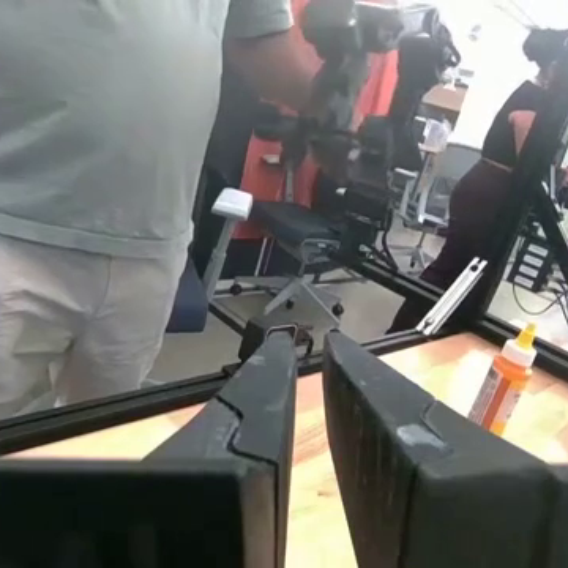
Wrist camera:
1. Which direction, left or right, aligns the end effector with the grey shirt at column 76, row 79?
Left!
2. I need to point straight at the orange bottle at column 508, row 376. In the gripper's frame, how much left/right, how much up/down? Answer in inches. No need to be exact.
You'd move 8 inches right and 7 inches down.
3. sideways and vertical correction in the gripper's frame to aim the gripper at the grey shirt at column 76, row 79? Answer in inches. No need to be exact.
It's 6 inches left and 3 inches up in the gripper's frame.
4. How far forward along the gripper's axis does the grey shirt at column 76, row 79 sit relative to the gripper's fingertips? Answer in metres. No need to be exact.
Estimated 0.37 metres.
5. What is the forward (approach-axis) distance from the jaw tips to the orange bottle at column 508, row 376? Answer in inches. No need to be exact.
Something like 11 inches.
